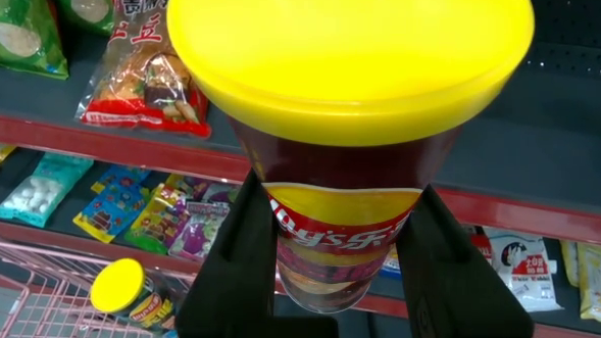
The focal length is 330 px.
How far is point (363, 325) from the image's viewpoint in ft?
3.437

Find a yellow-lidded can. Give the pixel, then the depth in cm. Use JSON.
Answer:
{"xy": [118, 289], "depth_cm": 42.7}

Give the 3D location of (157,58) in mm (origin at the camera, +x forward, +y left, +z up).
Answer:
(426, 181, 140)

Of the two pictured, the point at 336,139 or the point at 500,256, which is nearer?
the point at 336,139

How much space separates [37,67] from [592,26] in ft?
2.802

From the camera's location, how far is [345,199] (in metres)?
0.066

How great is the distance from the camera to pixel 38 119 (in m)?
0.462

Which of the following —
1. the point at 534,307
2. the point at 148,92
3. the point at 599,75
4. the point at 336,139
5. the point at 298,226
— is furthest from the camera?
the point at 534,307

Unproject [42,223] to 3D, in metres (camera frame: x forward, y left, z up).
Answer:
(0.798, 0.614, -0.129)

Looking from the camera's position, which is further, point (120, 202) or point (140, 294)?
point (120, 202)

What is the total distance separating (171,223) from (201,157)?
43.8 centimetres

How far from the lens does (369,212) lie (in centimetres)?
7.0

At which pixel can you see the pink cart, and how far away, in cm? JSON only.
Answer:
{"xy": [32, 290], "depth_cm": 65.3}

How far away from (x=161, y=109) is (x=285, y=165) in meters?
0.410

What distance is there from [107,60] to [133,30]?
53 millimetres

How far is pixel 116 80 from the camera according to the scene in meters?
0.434

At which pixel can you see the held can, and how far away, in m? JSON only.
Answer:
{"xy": [339, 225], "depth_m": 0.075}

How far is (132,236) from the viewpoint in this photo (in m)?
0.766

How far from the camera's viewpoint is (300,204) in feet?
0.234

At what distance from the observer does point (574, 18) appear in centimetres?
50.2
